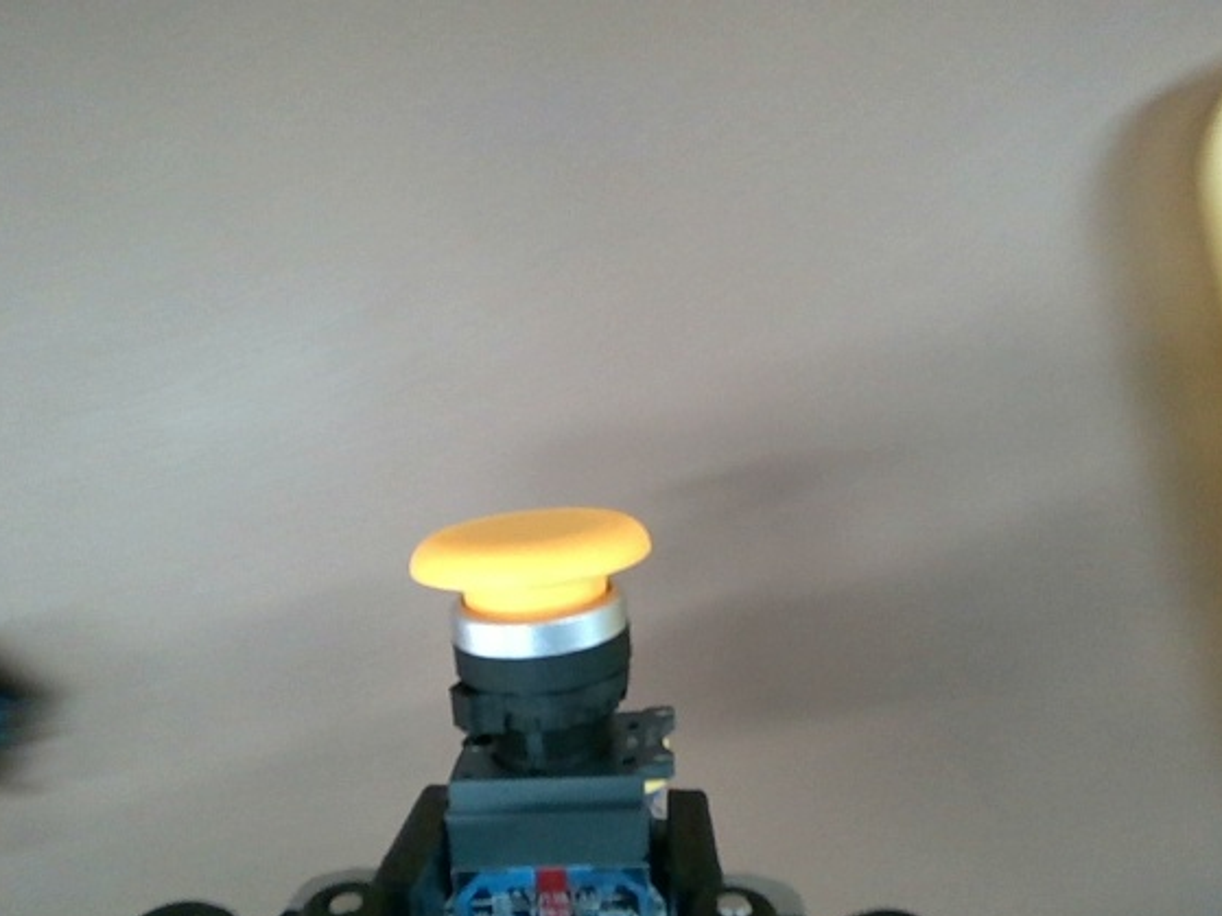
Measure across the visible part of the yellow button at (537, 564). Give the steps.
True size ~ 3.6 cm
Edge pixels: (420, 581), (649, 549)
Size in the image = sqrt((649 - 420)**2 + (581 - 549)**2) = 231 px
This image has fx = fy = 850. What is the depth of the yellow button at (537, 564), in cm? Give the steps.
Depth = focal length * true size / size in the image = 850 * 3.6 / 231 = 13.2 cm
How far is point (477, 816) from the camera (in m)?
0.133
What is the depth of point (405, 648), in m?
0.263
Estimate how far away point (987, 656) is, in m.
0.267
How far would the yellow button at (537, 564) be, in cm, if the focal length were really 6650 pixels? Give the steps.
Depth = focal length * true size / size in the image = 6650 * 3.6 / 231 = 103.6 cm
